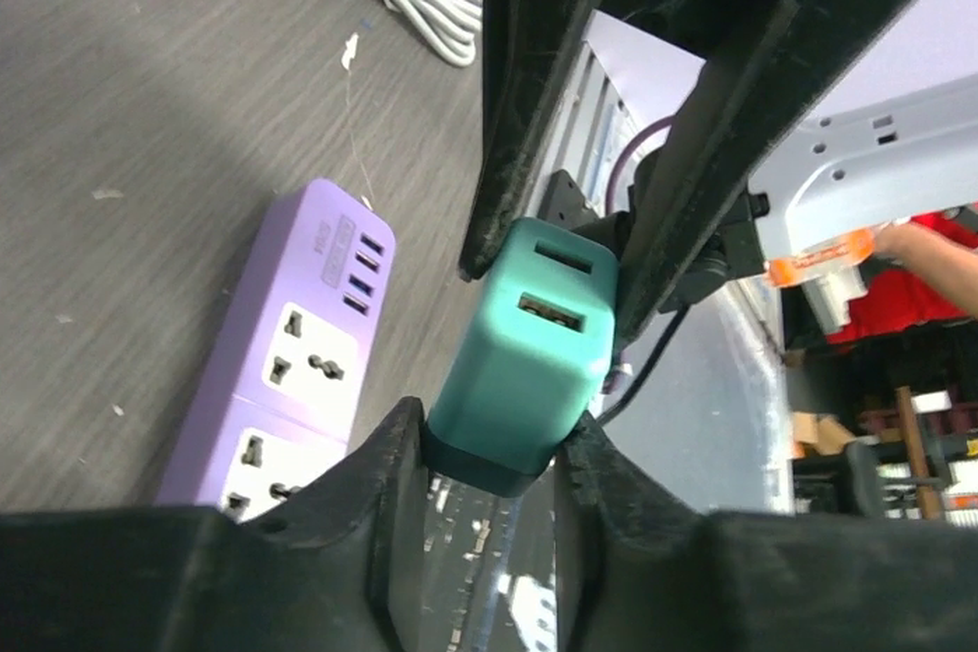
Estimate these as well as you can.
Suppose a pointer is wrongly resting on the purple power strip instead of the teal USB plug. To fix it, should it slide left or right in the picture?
right
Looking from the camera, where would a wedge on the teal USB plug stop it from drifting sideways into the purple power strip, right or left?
left
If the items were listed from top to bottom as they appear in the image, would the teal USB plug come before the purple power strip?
no
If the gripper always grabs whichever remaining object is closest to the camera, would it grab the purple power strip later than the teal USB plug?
yes
